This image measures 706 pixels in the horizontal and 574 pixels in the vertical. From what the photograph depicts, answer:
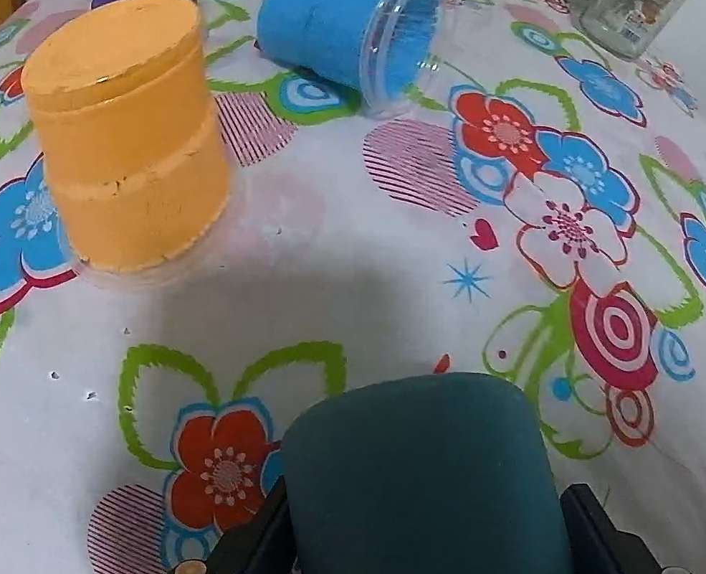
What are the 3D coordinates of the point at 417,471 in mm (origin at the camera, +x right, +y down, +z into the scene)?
(12, 36, 79)

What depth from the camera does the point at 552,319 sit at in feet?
0.539

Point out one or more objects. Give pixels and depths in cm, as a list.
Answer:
- blue cup [354,34]: 16.7 cm
- orange cup [128,135]: 10.2 cm
- dark teal cup [440,572]: 6.8 cm

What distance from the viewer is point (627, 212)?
211mm

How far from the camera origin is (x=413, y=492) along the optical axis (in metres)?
0.077

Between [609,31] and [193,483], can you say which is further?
[609,31]

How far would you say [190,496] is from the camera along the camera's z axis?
0.115 meters

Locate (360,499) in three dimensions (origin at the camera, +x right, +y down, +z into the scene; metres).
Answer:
(0.000, 0.041, 0.080)

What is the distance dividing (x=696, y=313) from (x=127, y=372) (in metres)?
0.266

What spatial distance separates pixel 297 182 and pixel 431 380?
11.5cm

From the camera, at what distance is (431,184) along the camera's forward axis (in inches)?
7.47

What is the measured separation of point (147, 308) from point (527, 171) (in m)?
0.184

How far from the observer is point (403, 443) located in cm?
8.3

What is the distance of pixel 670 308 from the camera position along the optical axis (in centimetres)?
18.3

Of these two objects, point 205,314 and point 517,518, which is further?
point 205,314

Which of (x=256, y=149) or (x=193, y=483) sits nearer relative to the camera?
(x=193, y=483)

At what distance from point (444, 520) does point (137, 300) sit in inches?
4.89

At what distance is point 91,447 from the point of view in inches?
4.60
